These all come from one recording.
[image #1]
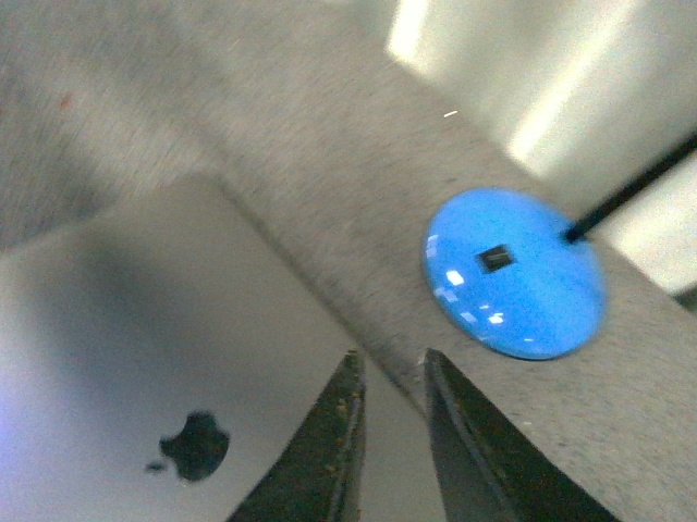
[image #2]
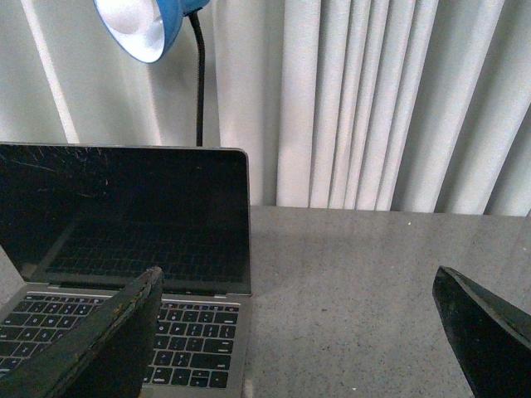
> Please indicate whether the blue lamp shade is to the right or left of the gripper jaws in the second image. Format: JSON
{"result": "left"}
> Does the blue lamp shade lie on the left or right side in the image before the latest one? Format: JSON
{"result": "right"}
